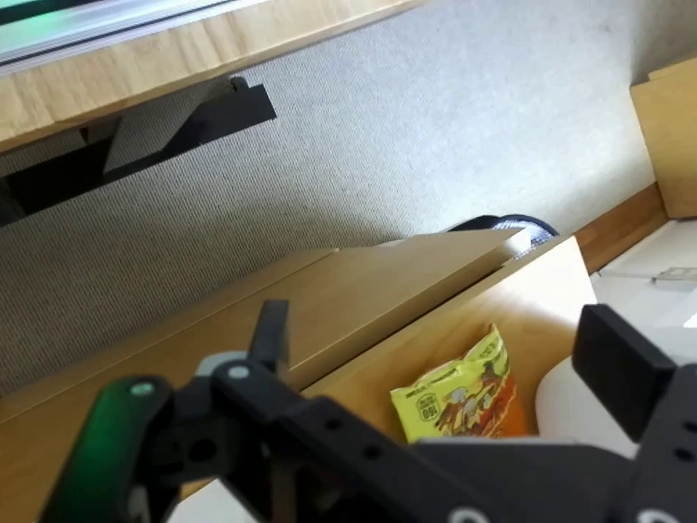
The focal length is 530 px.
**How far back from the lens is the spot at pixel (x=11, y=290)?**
93.5 centimetres

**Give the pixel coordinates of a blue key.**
I don't see a blue key.

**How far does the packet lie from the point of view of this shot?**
40.9 centimetres

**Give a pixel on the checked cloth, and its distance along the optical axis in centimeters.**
This photo doesn't show any checked cloth.

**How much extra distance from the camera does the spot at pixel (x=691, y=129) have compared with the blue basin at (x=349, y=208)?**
I can't spot any blue basin.

